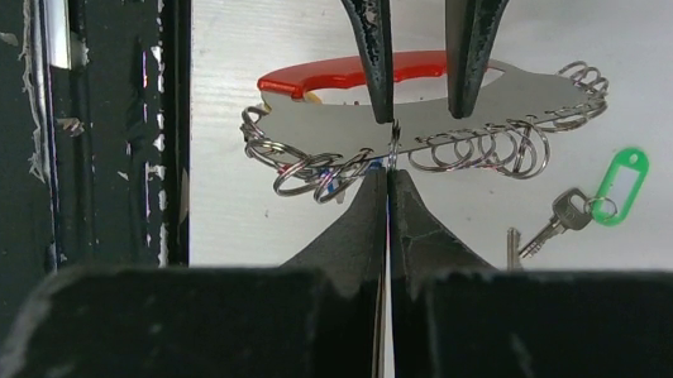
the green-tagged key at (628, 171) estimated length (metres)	0.048
